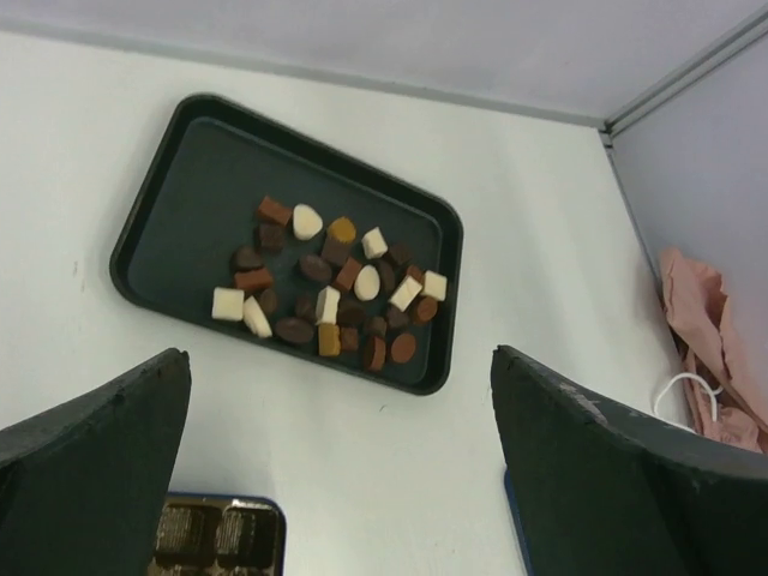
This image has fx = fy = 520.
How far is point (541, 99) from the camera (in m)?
0.81
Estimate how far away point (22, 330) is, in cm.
40.5
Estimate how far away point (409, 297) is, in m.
0.55
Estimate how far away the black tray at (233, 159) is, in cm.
53.4
